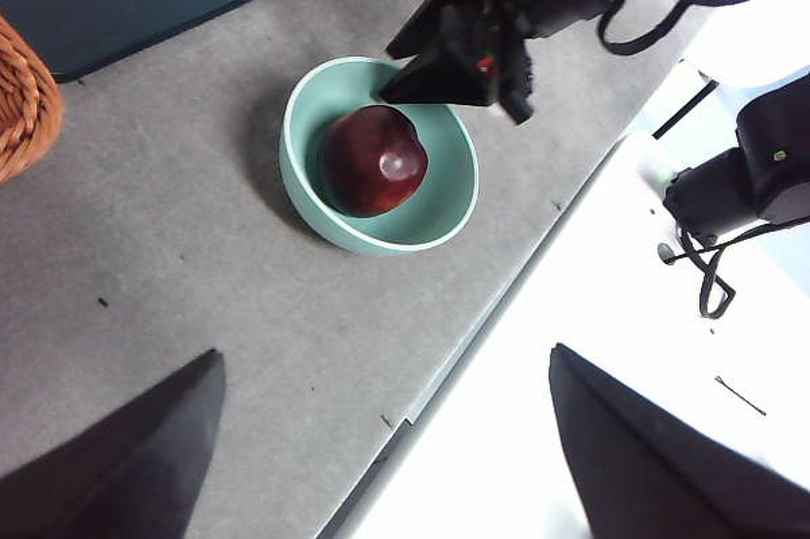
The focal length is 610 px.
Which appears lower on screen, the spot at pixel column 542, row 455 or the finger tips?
In the photo, the spot at pixel column 542, row 455 appears lower than the finger tips.
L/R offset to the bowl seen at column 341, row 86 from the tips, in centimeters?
3.0 cm left, approximately.
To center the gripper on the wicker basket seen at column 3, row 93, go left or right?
Left, that's it.
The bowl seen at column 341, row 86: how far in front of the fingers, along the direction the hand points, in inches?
Close to 10.5 in.
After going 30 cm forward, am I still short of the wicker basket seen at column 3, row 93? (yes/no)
No
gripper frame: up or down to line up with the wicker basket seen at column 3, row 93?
Move up.
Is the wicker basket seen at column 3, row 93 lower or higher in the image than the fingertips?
The wicker basket seen at column 3, row 93 is higher in the image.
